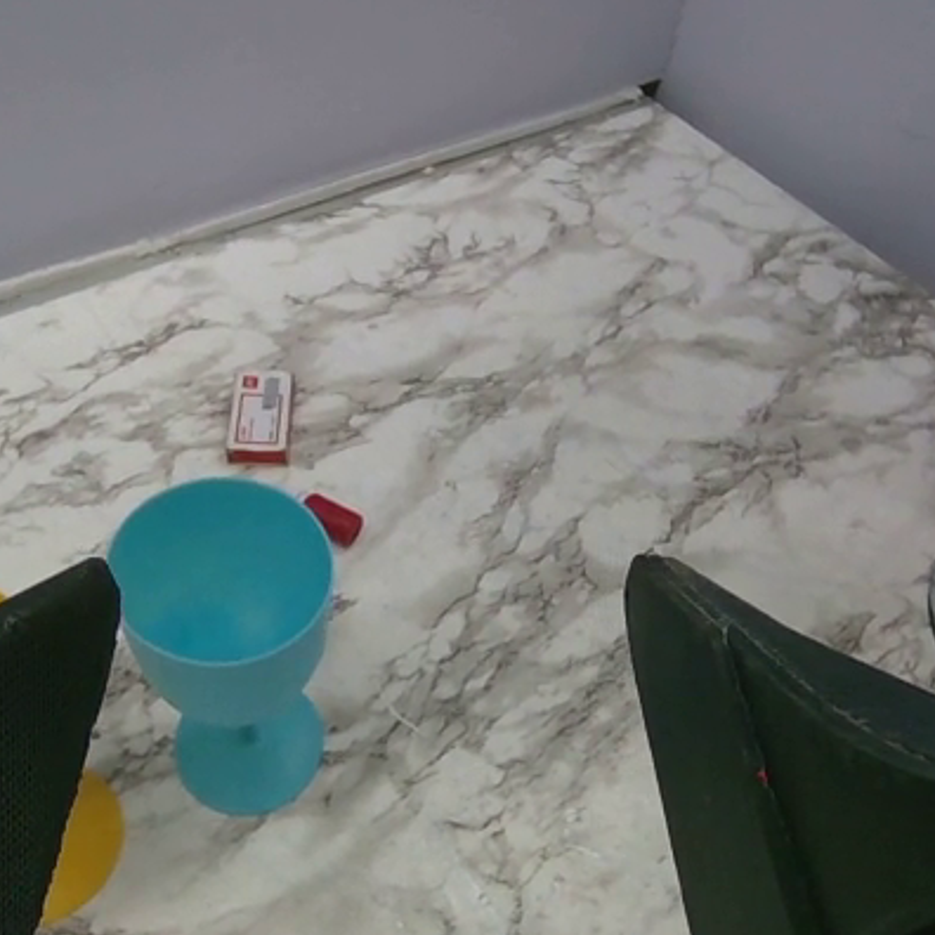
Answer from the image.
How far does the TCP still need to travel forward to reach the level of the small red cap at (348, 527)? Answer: 23.7 centimetres
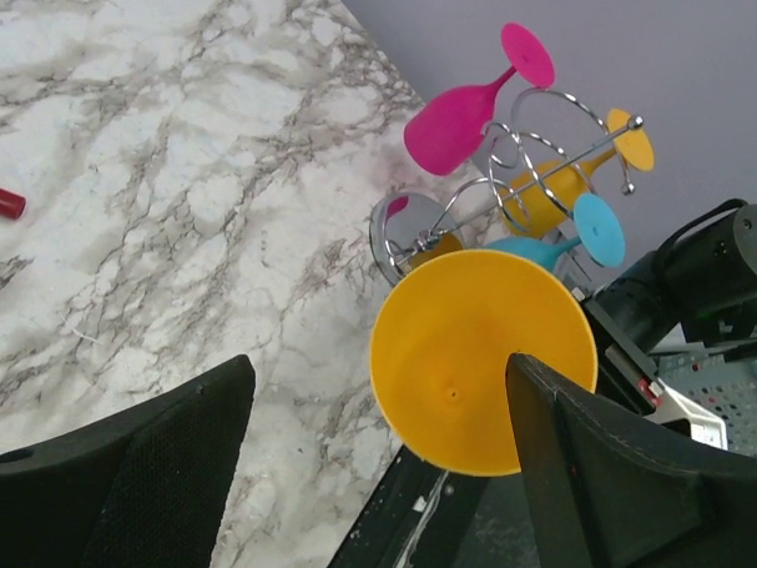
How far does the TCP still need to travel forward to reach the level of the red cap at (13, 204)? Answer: 23.2 centimetres
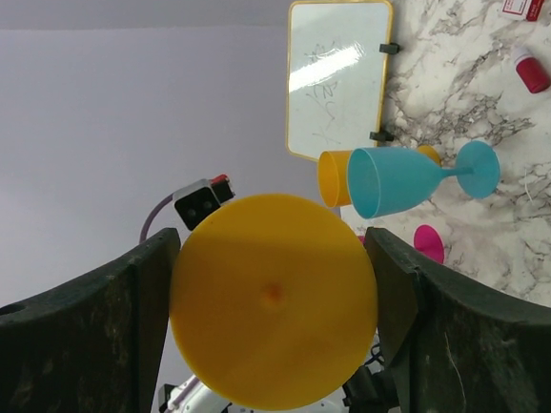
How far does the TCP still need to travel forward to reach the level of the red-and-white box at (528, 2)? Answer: 29.6 centimetres
